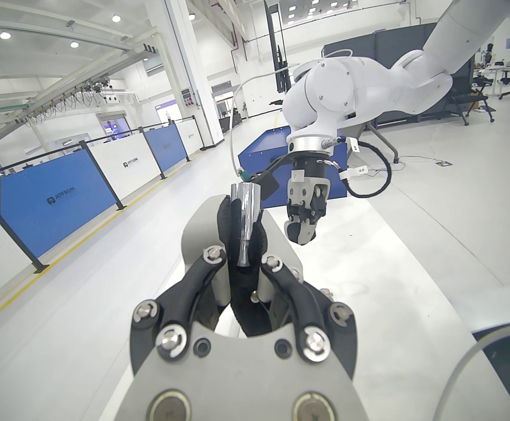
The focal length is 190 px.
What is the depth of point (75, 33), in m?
3.488
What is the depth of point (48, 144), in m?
4.512
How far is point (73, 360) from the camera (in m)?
1.033
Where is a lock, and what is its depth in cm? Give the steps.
Location: (246, 199)
Edges: (245, 182), (245, 266)
Size in pixels = 266 - 182 = 84 px
Physical size: about 5.1 cm
Depth = focal length * physical size / size in pixels = 190 * 5.1 / 84 = 11.5 cm
